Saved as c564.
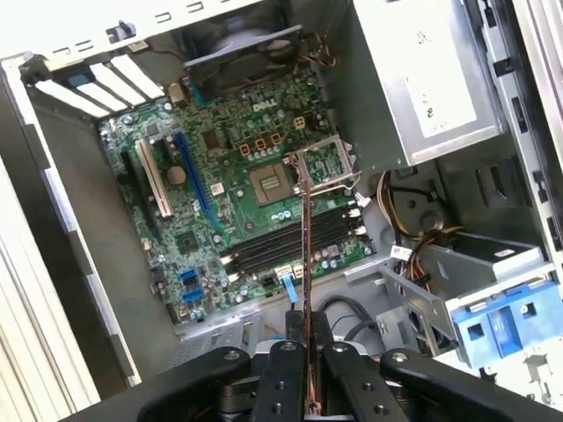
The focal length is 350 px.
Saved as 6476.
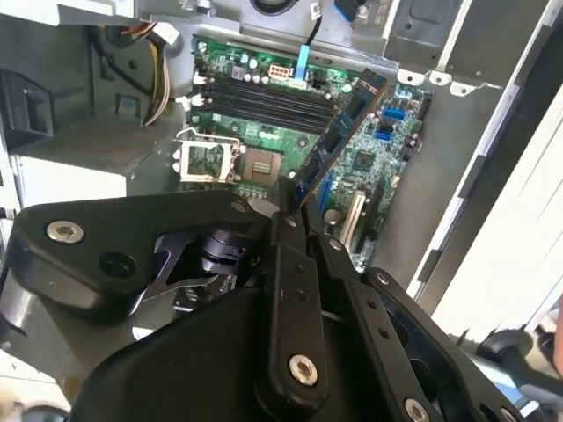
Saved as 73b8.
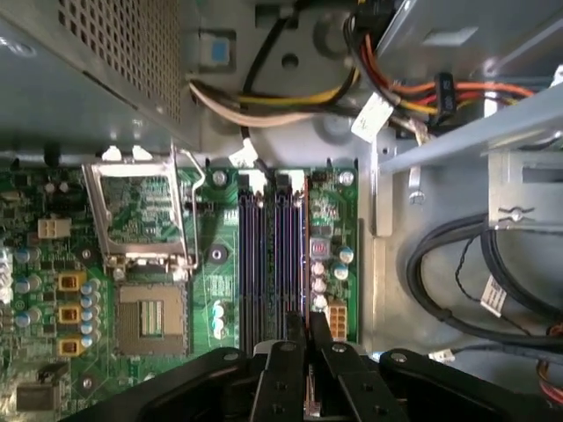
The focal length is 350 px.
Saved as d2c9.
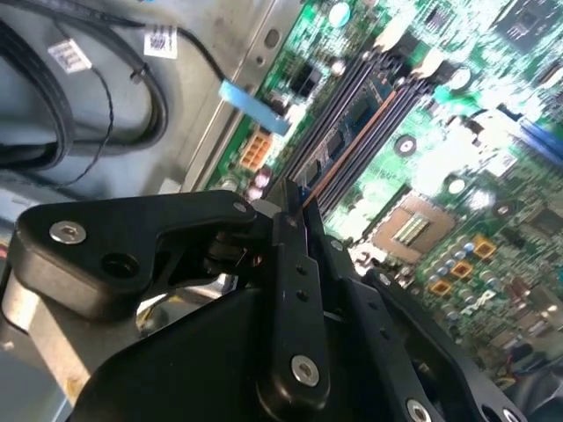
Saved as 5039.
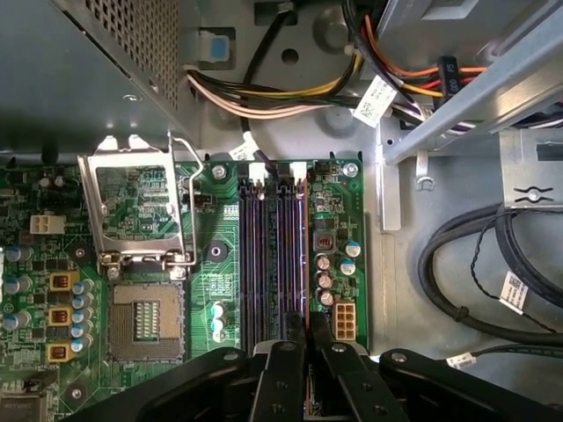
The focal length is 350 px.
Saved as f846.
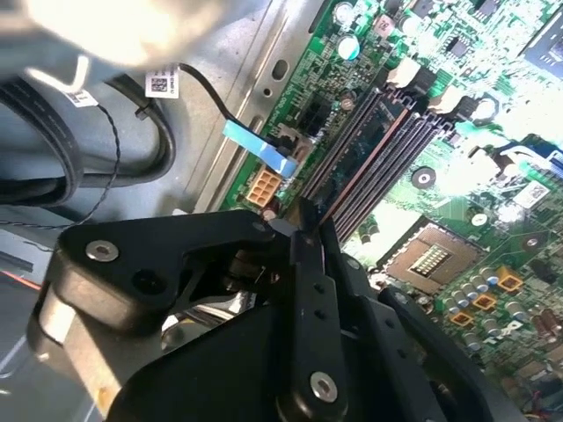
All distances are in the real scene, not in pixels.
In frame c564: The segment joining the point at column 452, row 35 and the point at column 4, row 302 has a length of 53 cm.
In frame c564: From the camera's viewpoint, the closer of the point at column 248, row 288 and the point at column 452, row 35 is the point at column 452, row 35.
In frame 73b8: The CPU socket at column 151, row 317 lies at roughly 20 cm from the camera.
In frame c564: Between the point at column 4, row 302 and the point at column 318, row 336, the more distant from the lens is the point at column 4, row 302.
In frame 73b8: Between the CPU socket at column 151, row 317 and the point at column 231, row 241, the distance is 6 cm.
